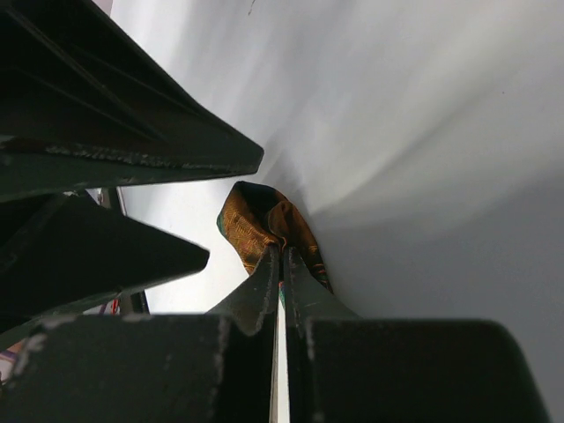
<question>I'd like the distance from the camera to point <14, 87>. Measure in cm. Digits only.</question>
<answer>8.9</answer>
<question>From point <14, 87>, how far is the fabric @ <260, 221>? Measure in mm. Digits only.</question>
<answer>95</answer>
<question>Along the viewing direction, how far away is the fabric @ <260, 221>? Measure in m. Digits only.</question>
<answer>0.153</answer>
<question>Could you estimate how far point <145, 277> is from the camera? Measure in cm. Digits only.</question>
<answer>15.6</answer>
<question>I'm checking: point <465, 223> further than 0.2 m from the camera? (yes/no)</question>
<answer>No.</answer>
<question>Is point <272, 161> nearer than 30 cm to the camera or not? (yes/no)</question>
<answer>Yes.</answer>
